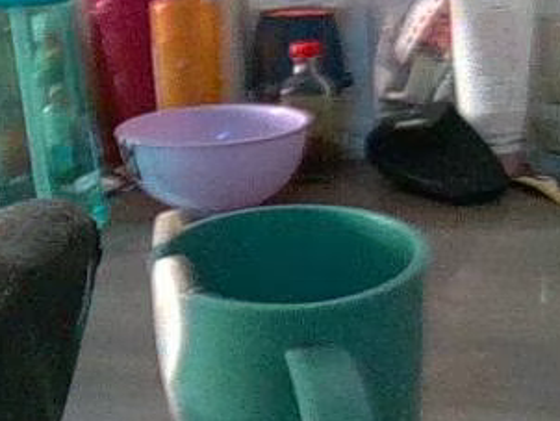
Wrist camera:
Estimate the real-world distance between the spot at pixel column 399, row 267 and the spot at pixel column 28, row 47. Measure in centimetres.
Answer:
That's roughly 31.9 cm.
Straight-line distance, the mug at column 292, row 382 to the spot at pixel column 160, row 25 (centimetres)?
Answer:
~48.5 cm
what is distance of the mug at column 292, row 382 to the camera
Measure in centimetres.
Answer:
18.8 cm from the camera.
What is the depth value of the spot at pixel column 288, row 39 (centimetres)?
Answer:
Its depth is about 62.8 cm.
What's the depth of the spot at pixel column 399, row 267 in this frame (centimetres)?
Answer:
Depth: 23.0 cm.
